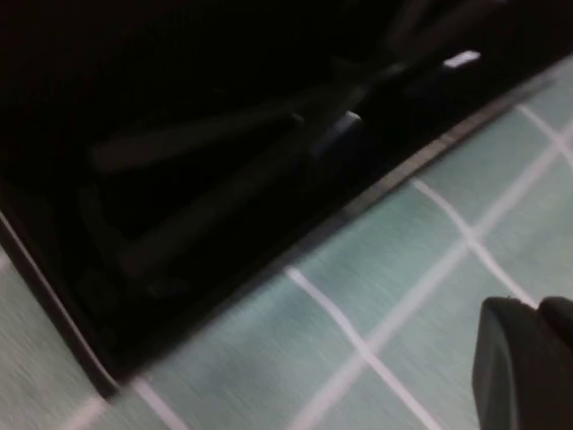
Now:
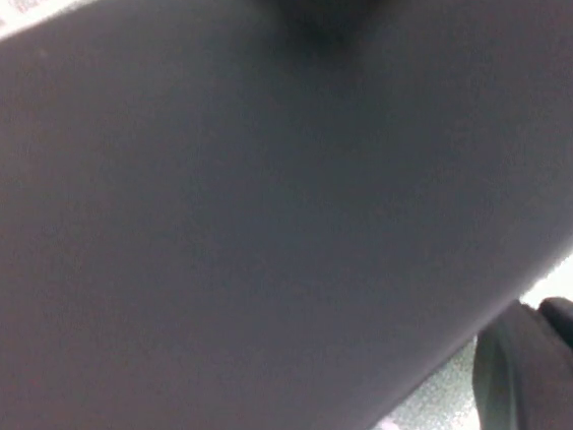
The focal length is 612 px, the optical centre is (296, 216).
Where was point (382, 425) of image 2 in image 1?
[329, 312]
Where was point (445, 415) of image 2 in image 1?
[377, 307]
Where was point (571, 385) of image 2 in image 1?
on the gripper
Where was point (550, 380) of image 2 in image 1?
on the gripper
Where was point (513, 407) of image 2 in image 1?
on the gripper
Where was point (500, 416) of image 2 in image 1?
on the gripper
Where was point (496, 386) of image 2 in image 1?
on the gripper
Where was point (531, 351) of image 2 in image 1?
on the gripper
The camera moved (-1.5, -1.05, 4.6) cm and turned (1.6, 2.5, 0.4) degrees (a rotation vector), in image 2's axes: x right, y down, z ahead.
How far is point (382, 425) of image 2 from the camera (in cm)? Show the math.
In image 1: (329, 312)
Lens distortion: small
With the camera's turn undone = (329, 312) rotated by (-1.6, -2.5, -0.4) degrees = (303, 329)
Disparity in y = 329 − 425 = -96 px
Pixels from centre = 329 − 216 = 113 px
Depth = (focal length × move down − pixels from centre × move ahead) / disparity = (612 × (-1.05) − 113 × 4.6) / (-96) = (-642.6 − 519.8) / (-96) = -1162.4 / (-96) = 12.1 cm
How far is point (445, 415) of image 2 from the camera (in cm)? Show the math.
In image 1: (377, 307)
Lens distortion: small
With the camera's turn undone = (377, 307) rotated by (-1.6, -2.5, -0.4) degrees = (351, 324)
Disparity in x = 351 − 445 = -94 px
Pixels from centre = 351 − 296 = 55 px
Depth = (focal length × move right − pixels from centre × move ahead) / disparity = (612 × (-1.5) − 55 × 4.6) / (-94) = (-918 − 253) / (-94) = -1171 / (-94) = 12.5 cm
